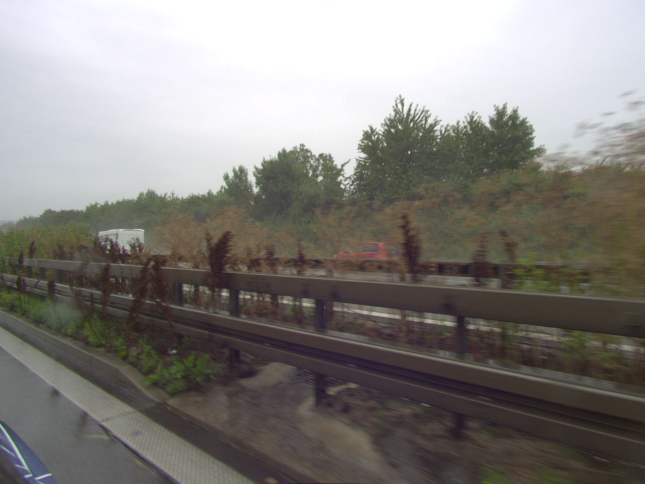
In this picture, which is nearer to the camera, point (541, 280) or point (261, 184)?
point (541, 280)

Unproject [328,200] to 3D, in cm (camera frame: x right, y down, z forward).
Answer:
(62, -383, 3796)

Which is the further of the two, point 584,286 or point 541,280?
point 541,280

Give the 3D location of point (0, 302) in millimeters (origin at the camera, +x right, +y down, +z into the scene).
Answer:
(-8045, 1461, 10208)

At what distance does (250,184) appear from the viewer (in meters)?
53.7

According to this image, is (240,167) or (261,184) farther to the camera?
(240,167)

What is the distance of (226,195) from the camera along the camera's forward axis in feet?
209

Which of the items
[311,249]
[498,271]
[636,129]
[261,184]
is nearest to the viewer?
[636,129]

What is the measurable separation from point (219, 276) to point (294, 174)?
3913cm

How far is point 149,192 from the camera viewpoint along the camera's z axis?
7893 centimetres

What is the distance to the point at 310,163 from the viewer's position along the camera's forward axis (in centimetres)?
5994

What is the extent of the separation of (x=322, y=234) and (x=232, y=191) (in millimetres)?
48658

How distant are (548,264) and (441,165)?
31.2m

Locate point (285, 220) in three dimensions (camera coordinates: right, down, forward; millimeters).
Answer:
(-4085, -2249, 44402)

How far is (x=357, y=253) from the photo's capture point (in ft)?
16.3

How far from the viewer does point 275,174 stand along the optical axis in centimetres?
4520

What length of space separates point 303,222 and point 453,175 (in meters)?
14.7

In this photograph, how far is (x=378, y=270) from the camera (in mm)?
5046

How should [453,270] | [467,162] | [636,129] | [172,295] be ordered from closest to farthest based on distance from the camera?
[636,129]
[453,270]
[172,295]
[467,162]

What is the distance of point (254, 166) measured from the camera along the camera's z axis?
4479 cm

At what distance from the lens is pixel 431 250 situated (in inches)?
160

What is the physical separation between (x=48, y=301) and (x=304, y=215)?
31784 mm

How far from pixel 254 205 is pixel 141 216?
36.7 metres
